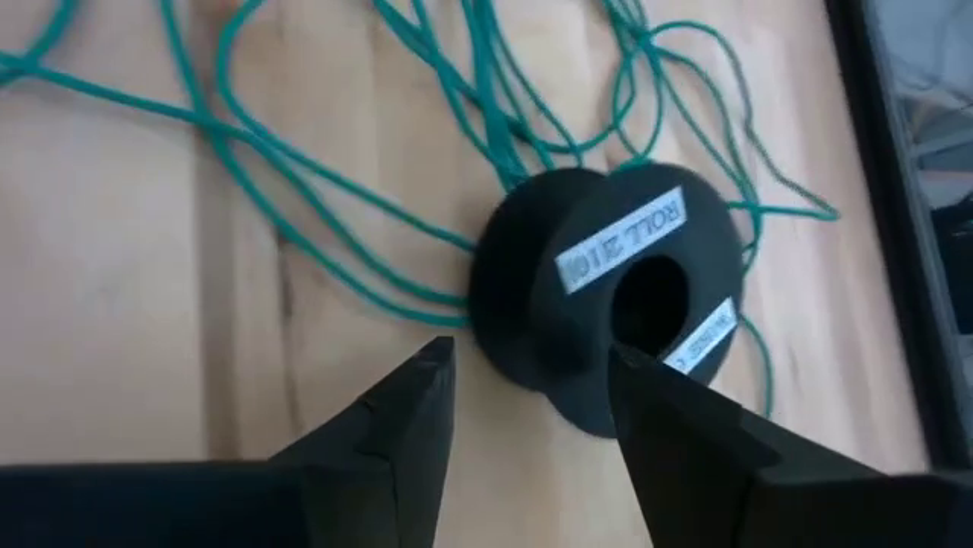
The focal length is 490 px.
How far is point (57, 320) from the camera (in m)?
0.093
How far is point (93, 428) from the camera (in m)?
0.093
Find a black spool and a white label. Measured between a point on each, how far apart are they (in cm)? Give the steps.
Black spool: at (610, 261), depth ≈ 11.0 cm
White label: at (643, 227), depth ≈ 11.3 cm
Gap across the image ≈ 1.2 cm
Depth gap = 11.3 - 11.0 = 0.3 cm
Total distance = sqrt(gap across the image^2 + depth gap^2) = sqrt(1.2^2 + 0.3^2) = 1.2 cm
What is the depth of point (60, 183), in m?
0.097
